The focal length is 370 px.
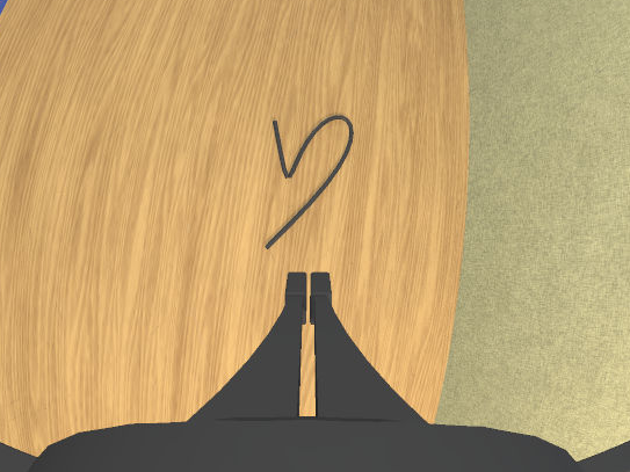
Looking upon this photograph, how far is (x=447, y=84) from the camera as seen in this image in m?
0.39

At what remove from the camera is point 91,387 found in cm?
25.8

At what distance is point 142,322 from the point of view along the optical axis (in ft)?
0.91

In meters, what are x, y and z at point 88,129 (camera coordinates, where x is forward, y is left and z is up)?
(0.265, 0.194, 0.090)

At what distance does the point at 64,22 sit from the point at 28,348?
30.3cm

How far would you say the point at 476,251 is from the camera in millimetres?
785

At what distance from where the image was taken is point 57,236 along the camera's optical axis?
0.25 meters

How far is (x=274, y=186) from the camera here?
32.0cm

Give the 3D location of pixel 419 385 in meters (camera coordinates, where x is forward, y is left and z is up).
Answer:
(0.368, -0.114, -0.163)

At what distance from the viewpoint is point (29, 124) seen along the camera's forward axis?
0.24 m

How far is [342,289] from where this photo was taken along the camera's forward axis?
13.36 inches

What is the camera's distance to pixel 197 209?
297 millimetres

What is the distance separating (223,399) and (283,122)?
0.976 ft

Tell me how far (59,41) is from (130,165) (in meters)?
0.15

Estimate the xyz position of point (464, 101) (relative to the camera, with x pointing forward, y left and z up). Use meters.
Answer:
(0.402, -0.183, 0.162)
